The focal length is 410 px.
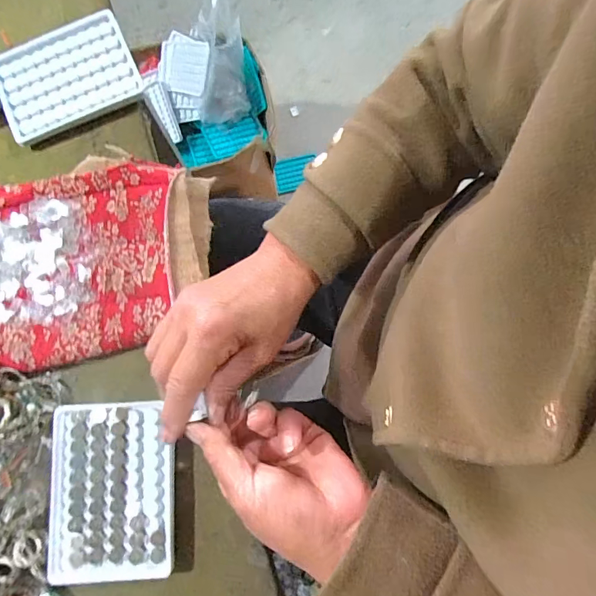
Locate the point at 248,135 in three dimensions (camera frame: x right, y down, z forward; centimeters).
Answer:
(-10.7, -35.3, 88.9)

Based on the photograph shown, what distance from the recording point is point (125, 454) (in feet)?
1.082

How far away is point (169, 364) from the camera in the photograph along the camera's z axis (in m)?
0.259

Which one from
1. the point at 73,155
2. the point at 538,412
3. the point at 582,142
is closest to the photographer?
the point at 582,142

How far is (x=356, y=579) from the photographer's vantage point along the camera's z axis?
0.740 feet

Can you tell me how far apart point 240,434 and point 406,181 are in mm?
212

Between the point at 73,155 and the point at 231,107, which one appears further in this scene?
the point at 231,107

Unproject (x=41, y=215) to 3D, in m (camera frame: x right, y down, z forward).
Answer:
(-0.224, -0.072, 0.357)

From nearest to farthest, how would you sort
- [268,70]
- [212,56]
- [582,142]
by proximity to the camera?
[582,142] < [212,56] < [268,70]

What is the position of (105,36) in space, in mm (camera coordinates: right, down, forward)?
(-184, -251, 388)

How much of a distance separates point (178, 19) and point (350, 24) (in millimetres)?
526

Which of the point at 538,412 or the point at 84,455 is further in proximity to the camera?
the point at 84,455

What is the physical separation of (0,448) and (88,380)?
0.079 m

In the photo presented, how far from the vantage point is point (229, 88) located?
821 mm

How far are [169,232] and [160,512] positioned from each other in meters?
0.227

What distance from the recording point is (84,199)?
1.186 ft

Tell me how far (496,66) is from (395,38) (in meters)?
1.226

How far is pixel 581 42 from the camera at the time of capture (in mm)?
151

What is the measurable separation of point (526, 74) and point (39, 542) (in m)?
0.464

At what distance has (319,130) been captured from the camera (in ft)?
3.872

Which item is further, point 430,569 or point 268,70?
point 268,70

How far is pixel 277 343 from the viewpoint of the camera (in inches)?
10.92

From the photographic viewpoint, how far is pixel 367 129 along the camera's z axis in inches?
11.14
